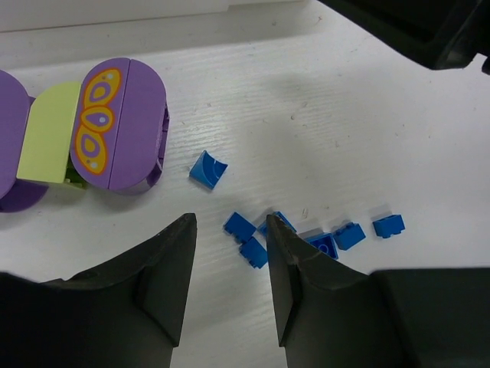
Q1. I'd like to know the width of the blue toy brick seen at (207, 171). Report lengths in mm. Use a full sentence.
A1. Edge to edge, the blue toy brick seen at (207, 171) spans 16 millimetres.

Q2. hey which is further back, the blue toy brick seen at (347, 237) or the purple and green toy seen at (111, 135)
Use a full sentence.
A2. From the camera's viewpoint, the farther of the blue toy brick seen at (347, 237) and the purple and green toy seen at (111, 135) is the blue toy brick.

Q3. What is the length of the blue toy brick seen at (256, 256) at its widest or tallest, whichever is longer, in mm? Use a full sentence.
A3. In real life, the blue toy brick seen at (256, 256) is about 16 millimetres long.

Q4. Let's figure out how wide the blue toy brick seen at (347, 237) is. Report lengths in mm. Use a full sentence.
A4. Width-wise, the blue toy brick seen at (347, 237) comes in at 12 millimetres.

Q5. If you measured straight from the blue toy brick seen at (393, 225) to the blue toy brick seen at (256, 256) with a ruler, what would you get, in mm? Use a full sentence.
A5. The direct distance between the blue toy brick seen at (393, 225) and the blue toy brick seen at (256, 256) works out to 88 millimetres.

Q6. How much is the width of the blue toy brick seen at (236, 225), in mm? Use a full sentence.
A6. A gripper closing on the blue toy brick seen at (236, 225) needs an opening of about 11 millimetres.

